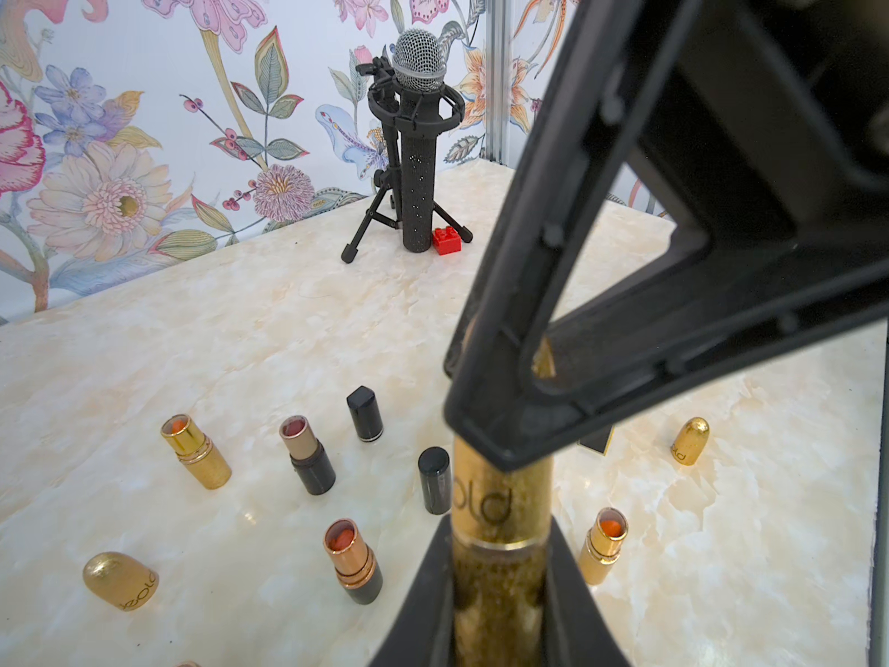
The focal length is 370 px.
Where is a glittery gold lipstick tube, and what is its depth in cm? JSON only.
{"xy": [199, 454], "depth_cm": 24.7}
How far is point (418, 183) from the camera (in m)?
0.444
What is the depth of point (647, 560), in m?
0.242
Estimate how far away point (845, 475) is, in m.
0.289
